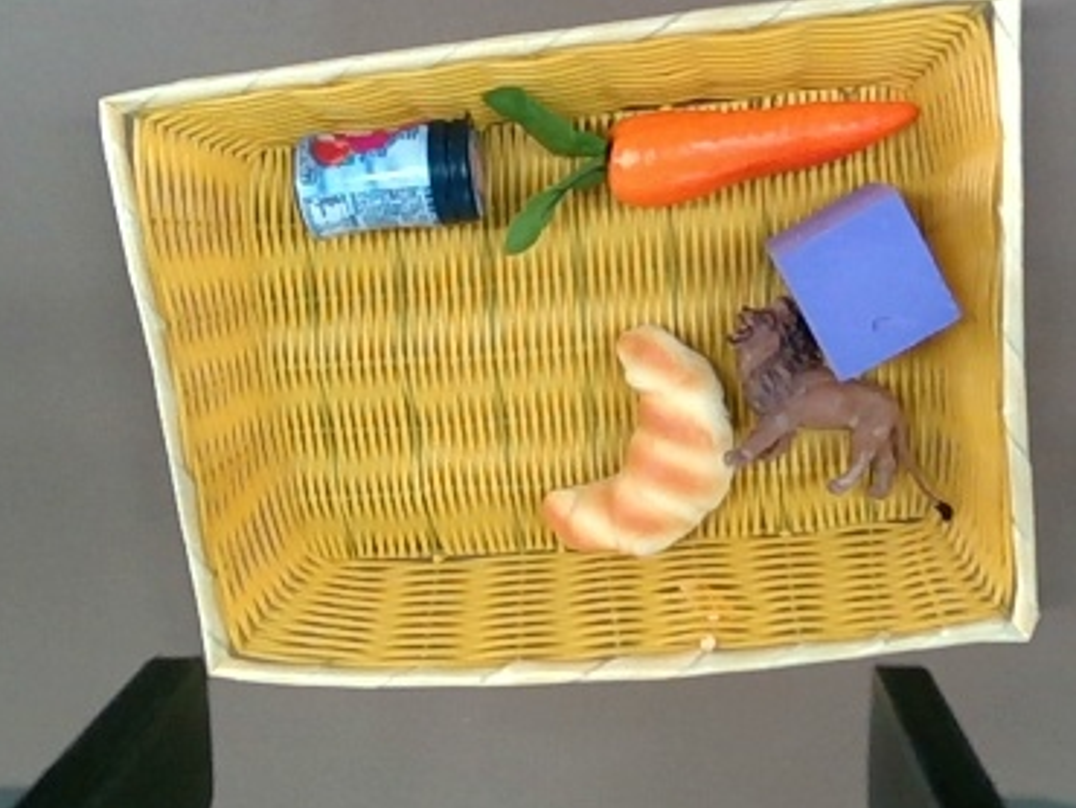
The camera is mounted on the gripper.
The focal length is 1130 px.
how wide the yellow basket seen at <155, 306> is, in centimeters?
Answer:
~38.3 centimeters
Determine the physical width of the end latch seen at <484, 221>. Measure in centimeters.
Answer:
not in view
